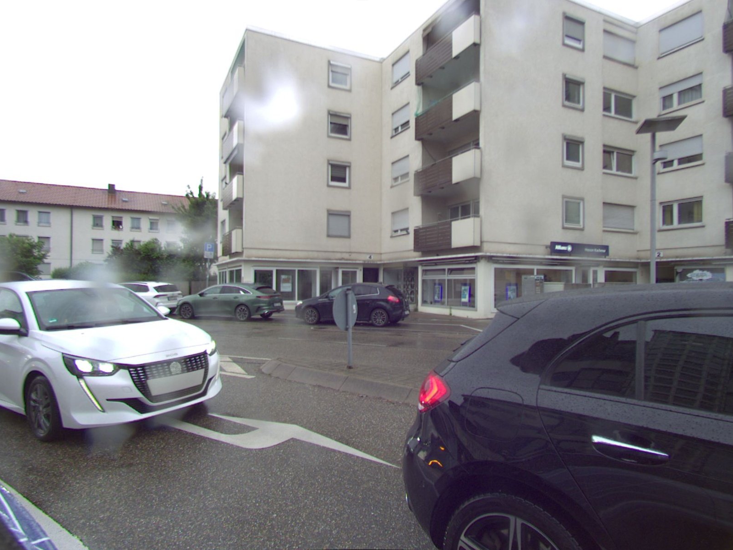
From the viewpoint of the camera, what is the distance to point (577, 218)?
21247 millimetres

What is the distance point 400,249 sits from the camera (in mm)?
24928

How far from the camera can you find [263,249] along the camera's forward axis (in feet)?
78.6

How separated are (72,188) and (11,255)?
2453 centimetres

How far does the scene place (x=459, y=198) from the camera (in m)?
22.8

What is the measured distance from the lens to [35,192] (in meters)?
50.5

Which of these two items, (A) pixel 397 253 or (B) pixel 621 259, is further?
(A) pixel 397 253

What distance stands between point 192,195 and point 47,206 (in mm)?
21934

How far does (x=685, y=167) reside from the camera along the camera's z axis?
70.1 ft

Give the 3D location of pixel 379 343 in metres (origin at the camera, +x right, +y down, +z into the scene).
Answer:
(0.33, 1.65, 11.33)

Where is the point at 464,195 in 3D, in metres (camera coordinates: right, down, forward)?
(4.80, -3.80, 22.37)

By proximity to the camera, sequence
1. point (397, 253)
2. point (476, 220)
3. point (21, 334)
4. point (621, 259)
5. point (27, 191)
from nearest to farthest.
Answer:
point (21, 334), point (476, 220), point (621, 259), point (397, 253), point (27, 191)

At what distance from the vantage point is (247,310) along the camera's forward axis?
57.0ft

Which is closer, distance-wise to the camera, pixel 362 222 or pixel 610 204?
pixel 610 204

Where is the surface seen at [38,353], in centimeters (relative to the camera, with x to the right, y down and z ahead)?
(-305, 71, 424)

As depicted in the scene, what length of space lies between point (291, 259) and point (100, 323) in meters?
20.0

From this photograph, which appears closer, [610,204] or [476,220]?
[476,220]

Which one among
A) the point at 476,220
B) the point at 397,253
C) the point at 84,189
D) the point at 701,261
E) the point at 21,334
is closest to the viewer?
the point at 21,334

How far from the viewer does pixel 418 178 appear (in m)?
22.9

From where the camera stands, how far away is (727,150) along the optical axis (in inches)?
777

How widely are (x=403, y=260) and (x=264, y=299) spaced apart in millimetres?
9589

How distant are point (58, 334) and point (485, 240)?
16625mm

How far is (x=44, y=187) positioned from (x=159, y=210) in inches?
491
